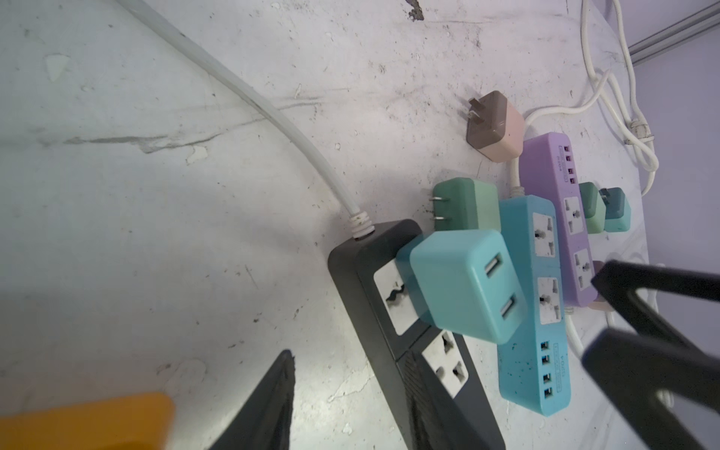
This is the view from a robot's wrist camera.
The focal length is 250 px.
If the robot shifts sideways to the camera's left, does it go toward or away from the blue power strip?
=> Away from.
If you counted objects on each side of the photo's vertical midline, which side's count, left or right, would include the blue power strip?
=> Right.
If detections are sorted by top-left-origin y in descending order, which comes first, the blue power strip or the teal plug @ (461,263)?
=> The blue power strip.
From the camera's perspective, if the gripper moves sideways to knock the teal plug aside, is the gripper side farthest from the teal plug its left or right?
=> Left.
